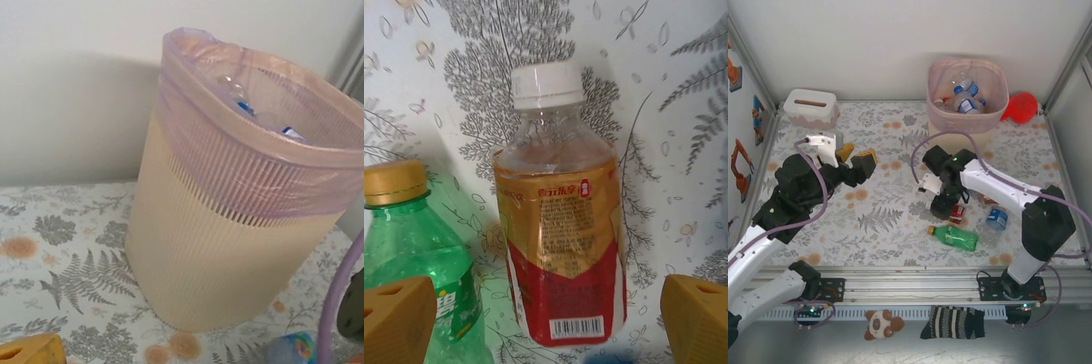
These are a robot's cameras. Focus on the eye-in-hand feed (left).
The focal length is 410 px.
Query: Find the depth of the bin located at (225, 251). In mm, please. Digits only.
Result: 430
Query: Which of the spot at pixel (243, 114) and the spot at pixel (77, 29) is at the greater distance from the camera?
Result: spot at pixel (77, 29)
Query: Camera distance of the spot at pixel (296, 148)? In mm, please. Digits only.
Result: 345
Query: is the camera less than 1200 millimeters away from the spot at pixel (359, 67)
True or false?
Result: True.
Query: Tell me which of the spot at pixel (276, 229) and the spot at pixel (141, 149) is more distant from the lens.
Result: spot at pixel (141, 149)
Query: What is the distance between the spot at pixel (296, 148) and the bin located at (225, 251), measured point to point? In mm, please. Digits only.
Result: 143
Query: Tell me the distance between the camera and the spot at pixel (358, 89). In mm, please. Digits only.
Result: 913
